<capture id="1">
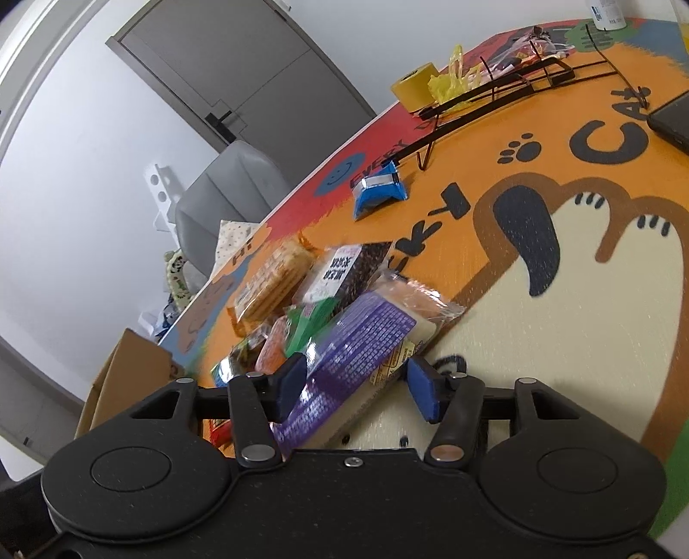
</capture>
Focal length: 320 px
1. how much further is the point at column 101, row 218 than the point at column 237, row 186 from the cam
Around 0.555 metres.
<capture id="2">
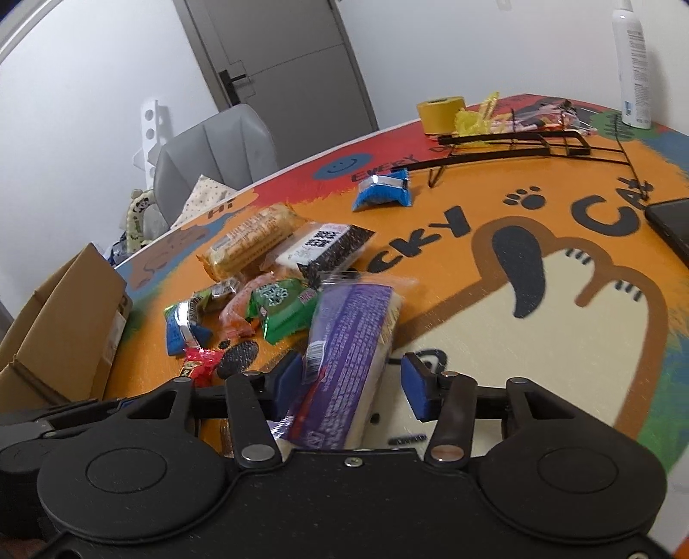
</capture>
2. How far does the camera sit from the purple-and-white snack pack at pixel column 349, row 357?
Around 0.136 metres.
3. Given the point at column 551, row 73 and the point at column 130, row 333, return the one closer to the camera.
The point at column 130, row 333.
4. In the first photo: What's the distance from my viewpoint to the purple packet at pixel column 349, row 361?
Around 0.138 metres.
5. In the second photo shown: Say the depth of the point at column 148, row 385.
Around 0.223 metres.
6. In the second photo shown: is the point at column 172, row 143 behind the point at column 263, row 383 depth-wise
Yes.
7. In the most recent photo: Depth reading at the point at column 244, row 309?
Around 0.220 metres.
